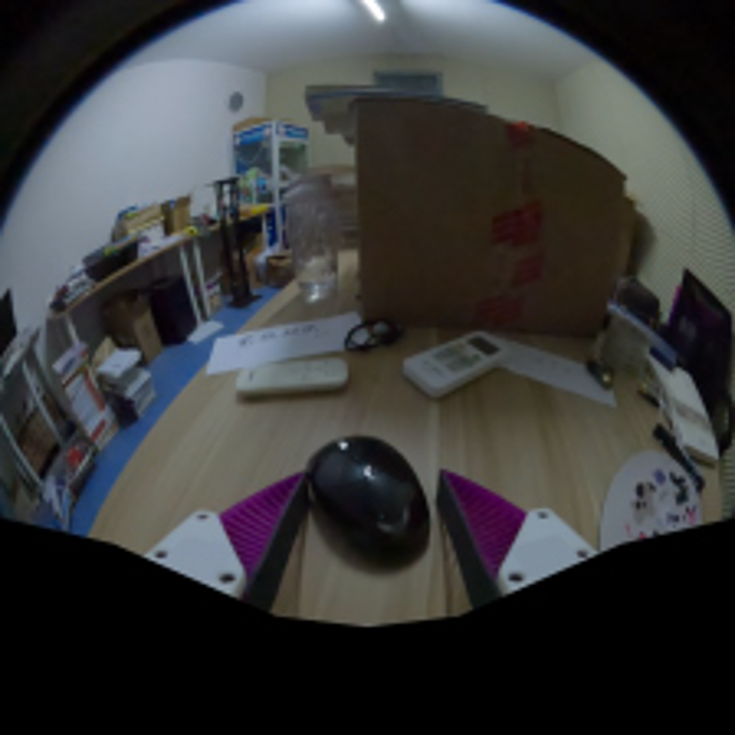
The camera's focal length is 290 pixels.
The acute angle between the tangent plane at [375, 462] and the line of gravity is 81 degrees.
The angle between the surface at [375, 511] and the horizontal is 24 degrees.
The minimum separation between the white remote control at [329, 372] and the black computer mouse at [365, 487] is 10.0cm.
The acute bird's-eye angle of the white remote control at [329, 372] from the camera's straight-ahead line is 84 degrees.
